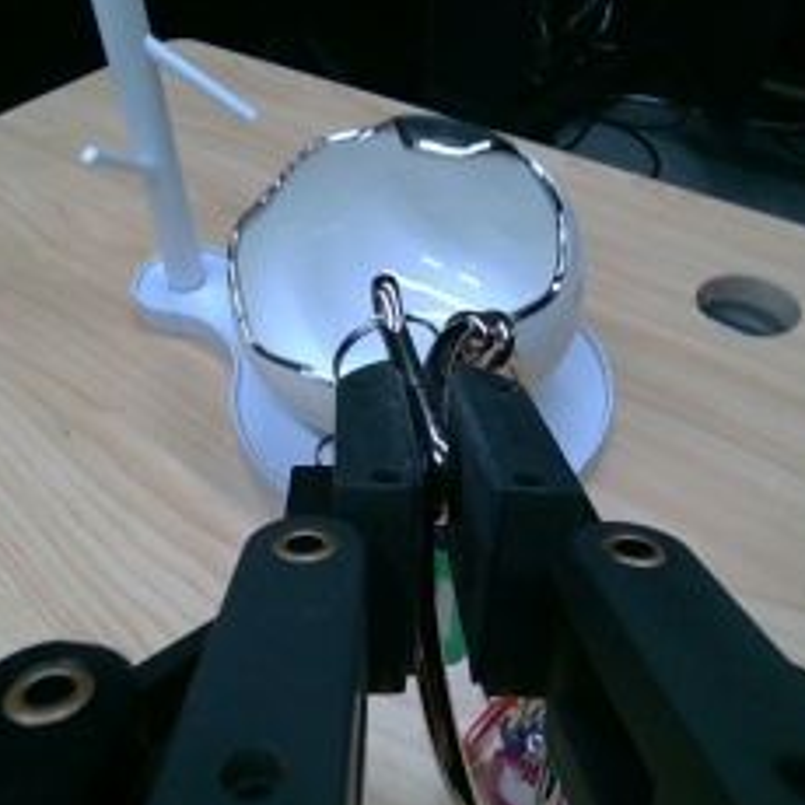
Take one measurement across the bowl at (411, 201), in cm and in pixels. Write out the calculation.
Actual span ~ 12.9 cm
Edge pixels: (231, 303), (576, 227)
Span in pixels = sqrt((576 - 231)**2 + (303 - 227)**2) = 353 px
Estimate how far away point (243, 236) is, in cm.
30.2
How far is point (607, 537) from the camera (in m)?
0.074
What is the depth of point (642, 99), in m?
1.851
